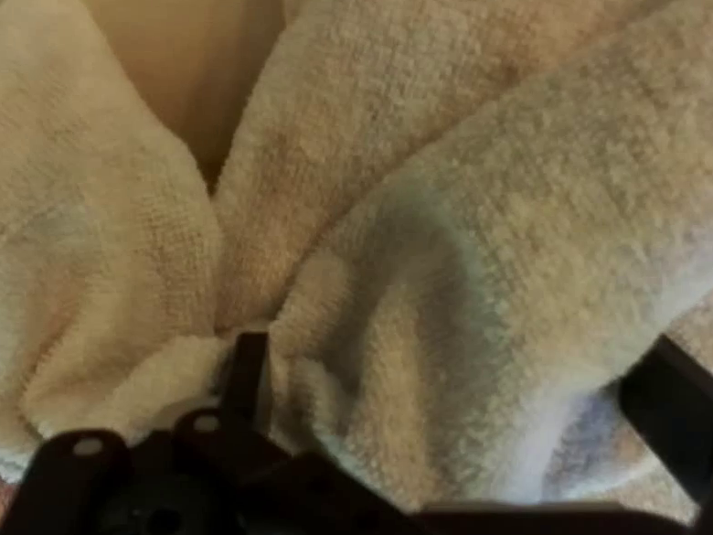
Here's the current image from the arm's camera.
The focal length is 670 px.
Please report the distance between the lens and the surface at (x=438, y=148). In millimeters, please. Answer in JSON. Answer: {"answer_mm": 133}
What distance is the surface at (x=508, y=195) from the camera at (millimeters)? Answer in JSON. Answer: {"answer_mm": 122}
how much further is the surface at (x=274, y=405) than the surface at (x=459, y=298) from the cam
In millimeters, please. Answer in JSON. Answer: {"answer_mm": 23}
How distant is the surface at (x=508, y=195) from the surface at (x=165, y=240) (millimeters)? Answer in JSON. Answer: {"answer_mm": 74}
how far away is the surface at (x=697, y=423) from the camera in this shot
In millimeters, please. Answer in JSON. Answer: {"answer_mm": 133}
